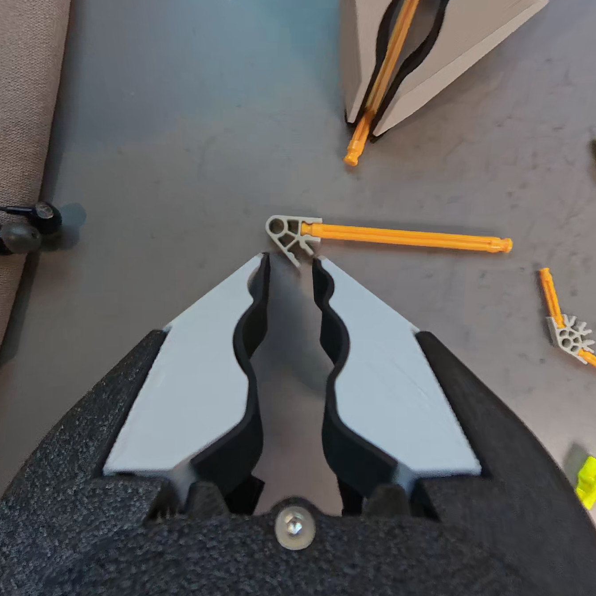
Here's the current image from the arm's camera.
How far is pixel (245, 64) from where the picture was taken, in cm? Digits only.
15.5
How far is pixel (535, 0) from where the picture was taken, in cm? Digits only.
10.0
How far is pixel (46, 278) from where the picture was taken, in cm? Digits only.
16.0
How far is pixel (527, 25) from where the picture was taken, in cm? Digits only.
15.0
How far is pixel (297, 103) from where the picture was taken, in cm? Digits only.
15.4
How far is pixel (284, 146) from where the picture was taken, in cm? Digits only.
15.5
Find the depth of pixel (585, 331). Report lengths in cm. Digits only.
14.8
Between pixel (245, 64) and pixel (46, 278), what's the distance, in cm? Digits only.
13.0
